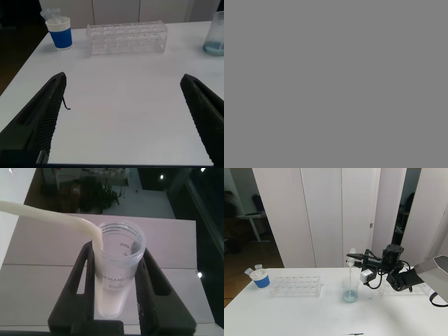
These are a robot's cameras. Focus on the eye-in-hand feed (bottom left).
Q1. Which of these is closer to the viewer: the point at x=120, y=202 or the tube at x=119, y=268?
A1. The closer one is the tube at x=119, y=268.

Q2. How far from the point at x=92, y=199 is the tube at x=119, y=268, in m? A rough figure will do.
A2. Roughly 3.98 metres in a straight line.

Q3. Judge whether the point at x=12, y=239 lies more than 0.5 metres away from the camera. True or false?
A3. true

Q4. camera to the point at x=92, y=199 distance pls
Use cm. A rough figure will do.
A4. I'd say 381 centimetres.

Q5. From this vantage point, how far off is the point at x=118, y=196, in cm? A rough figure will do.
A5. It's 427 centimetres away.

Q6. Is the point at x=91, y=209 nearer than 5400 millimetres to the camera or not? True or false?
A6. true

